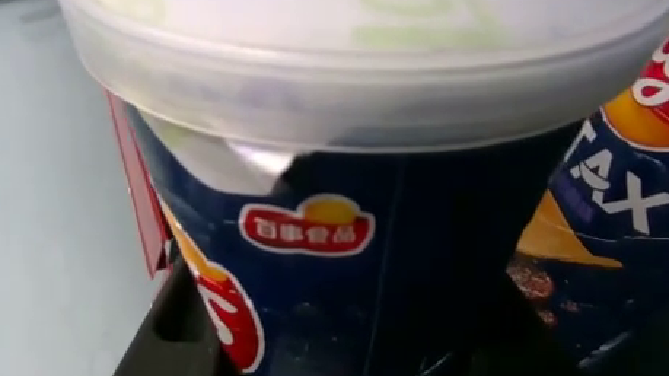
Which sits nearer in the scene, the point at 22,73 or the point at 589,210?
the point at 589,210

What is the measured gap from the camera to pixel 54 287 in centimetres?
119.0

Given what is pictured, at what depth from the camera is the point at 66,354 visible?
3.561 feet

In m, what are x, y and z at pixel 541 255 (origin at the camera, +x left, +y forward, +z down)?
(-0.075, 0.182, 0.025)

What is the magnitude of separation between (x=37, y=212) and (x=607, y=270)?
151.1cm

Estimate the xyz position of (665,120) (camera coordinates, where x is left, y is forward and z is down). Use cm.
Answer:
(-8.2, 12.8, -1.6)

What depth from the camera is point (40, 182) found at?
1386mm

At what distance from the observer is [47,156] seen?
1.44 m

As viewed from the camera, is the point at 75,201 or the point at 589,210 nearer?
the point at 589,210

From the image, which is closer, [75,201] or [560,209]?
[560,209]

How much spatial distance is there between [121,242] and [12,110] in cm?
72.9

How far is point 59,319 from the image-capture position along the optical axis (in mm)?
1138

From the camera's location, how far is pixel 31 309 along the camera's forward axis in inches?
45.38

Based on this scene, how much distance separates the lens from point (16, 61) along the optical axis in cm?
171.6

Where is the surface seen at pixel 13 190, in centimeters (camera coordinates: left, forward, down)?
(98.0, 136.9, 0.5)

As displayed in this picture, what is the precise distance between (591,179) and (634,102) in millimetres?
28

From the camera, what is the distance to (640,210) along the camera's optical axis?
143 mm

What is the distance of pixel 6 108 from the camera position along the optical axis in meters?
1.57

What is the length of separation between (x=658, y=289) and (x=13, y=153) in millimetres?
1723
